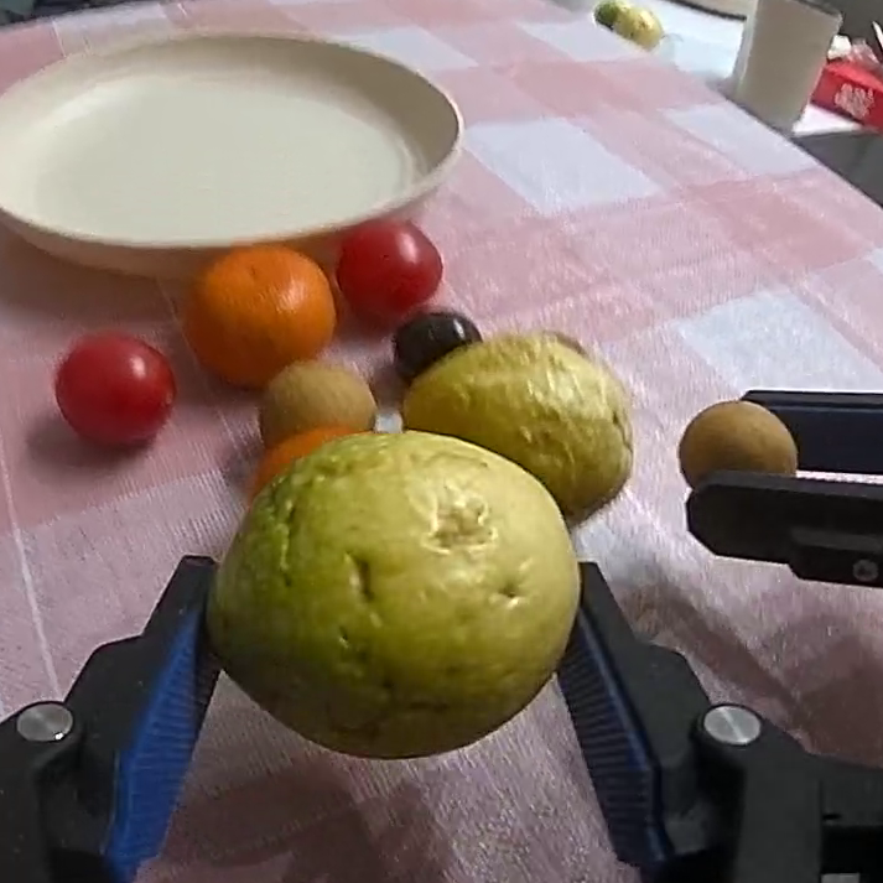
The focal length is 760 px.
need width of the yellow-green fruit at (398, 593)
[A] 0.05 m [B] 0.13 m [C] 0.08 m
=> [A] 0.05 m
Give the 3D distance separating the yellow-green fruit at (398, 593) and the plate at (157, 157).
[A] 0.48 m [B] 0.26 m [C] 1.60 m [D] 0.87 m
=> [B] 0.26 m
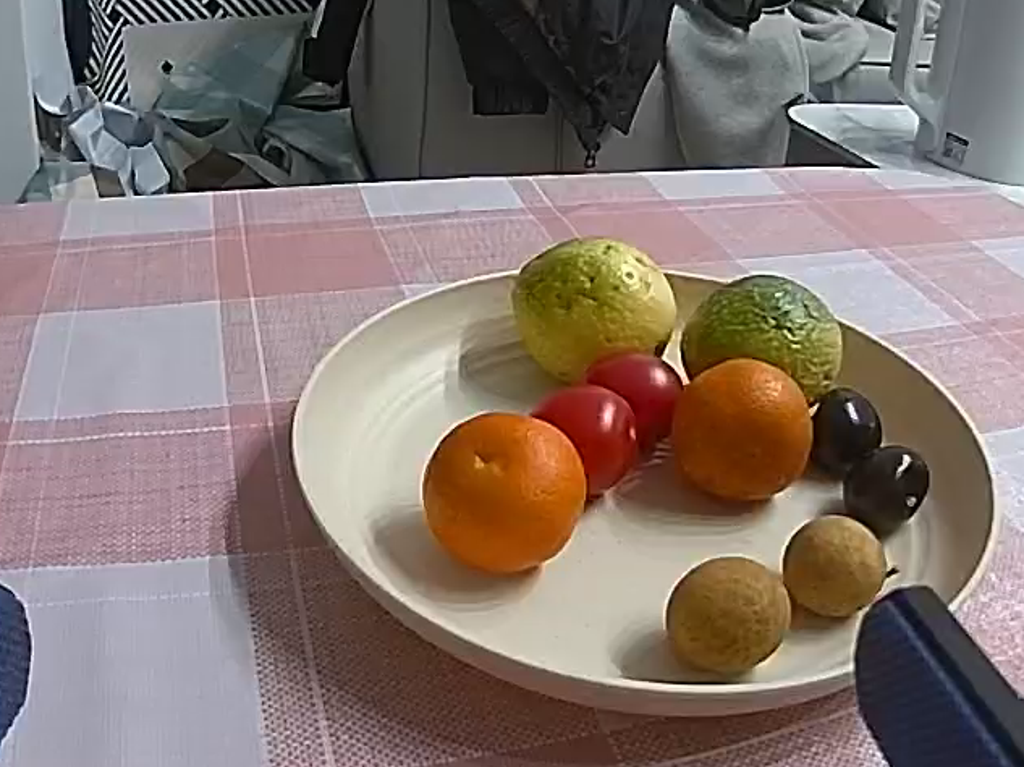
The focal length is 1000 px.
need width of the orange at (508, 478)
[A] 0.02 m [B] 0.04 m
=> [B] 0.04 m
Give the 3D distance separating the plate at (579, 630) and the white kettle at (994, 97).
[A] 1.47 m [B] 0.44 m [C] 2.69 m [D] 0.80 m
=> [D] 0.80 m
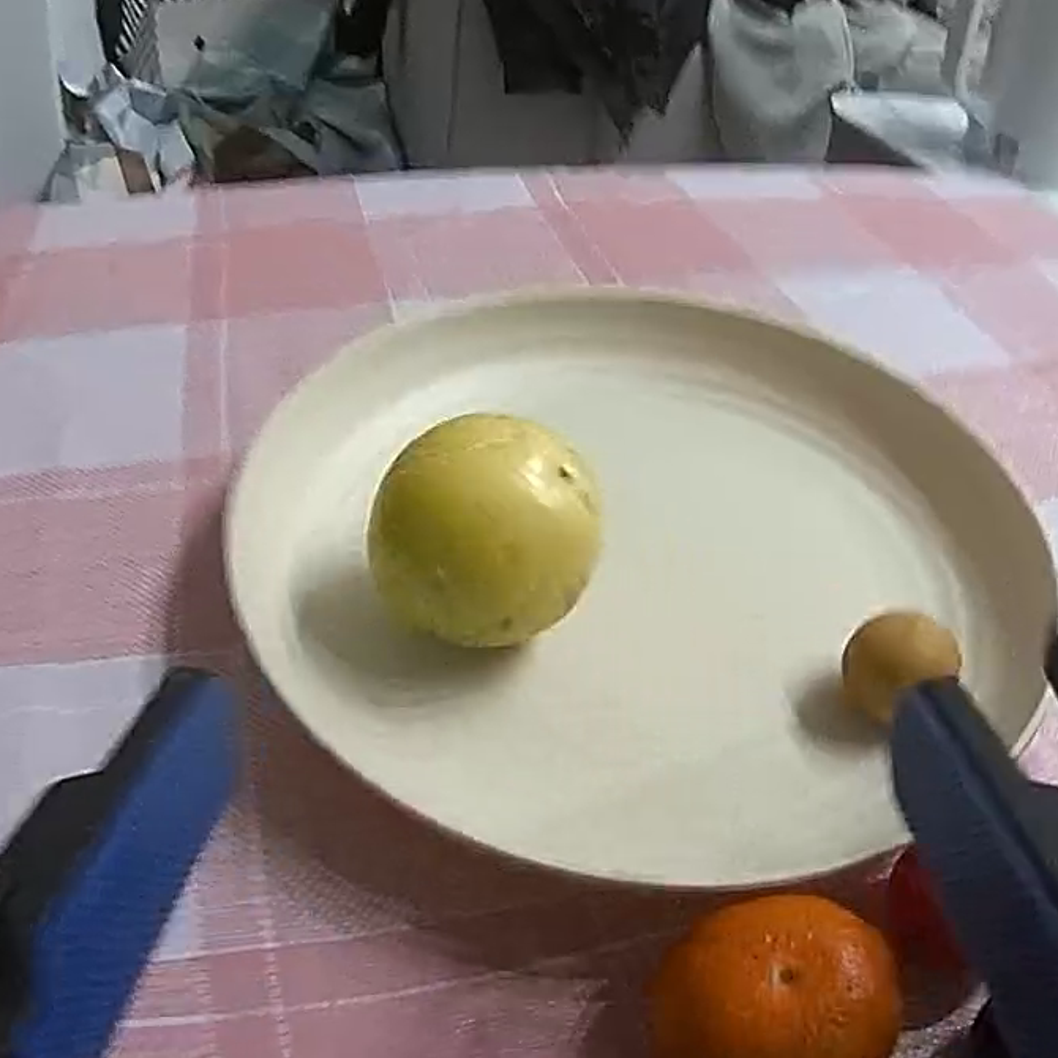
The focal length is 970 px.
Give the 3D distance separating the yellow-green fruit at (488, 507) and the plate at (787, 493).
[A] 0.18 m [B] 0.06 m [C] 0.11 m
=> [C] 0.11 m
